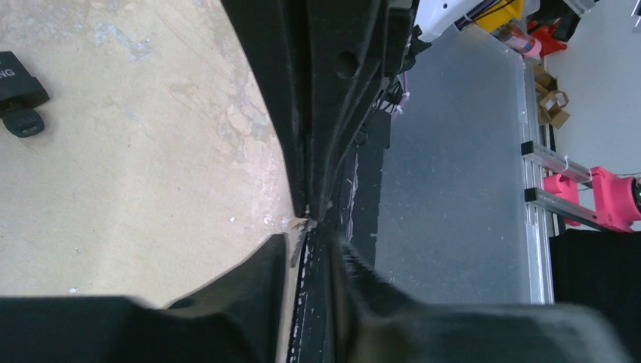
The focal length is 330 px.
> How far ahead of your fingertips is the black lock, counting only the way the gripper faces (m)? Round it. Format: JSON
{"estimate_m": 0.18}
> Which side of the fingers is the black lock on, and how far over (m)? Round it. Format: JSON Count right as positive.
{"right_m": -0.27}
